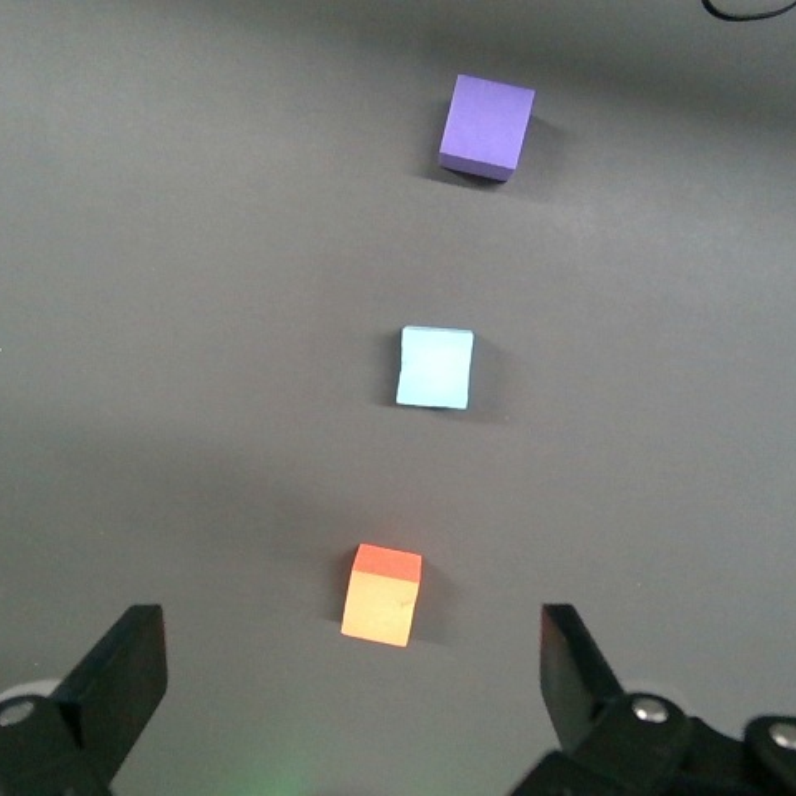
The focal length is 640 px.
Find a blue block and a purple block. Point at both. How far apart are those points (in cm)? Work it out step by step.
Blue block: at (436, 367), depth ≈ 53.6 cm
Purple block: at (490, 125), depth ≈ 49.9 cm
Gap in the image plane ≈ 19.1 cm
Depth gap = 53.6 - 49.9 = 3.7 cm
Total distance = √(gap in the image plane² + depth gap²) = √(19.1² + 3.7²) = 19.5 cm
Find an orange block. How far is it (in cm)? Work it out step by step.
Pixel: (382, 594)
Edge pixels: (373, 640), (391, 549)
Apparent span = √((391 - 373)² + (640 - 549)²) = 93 px
True span ≈ 8.3 cm
Distance = focal length · true span / apparent span = 640 · 8.3 / 93 = 57.1 cm
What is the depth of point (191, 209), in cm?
58.4
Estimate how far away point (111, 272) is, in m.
0.599
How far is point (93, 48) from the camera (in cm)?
56.9
